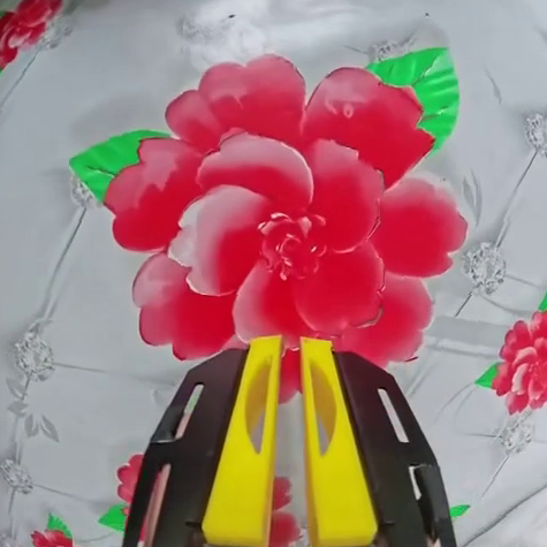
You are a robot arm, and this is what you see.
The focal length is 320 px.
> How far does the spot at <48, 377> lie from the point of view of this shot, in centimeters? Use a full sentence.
The depth of the spot at <48, 377> is 21.4 centimeters.
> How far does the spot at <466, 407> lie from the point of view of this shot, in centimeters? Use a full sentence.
The depth of the spot at <466, 407> is 22.0 centimeters.
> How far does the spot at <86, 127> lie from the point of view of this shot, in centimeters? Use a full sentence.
The depth of the spot at <86, 127> is 21.2 centimeters.
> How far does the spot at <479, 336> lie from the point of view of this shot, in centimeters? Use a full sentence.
The depth of the spot at <479, 336> is 21.9 centimeters.
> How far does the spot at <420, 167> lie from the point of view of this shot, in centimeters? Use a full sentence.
The depth of the spot at <420, 167> is 21.5 centimeters.
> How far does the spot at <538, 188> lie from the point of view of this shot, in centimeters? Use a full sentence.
The depth of the spot at <538, 188> is 21.7 centimeters.
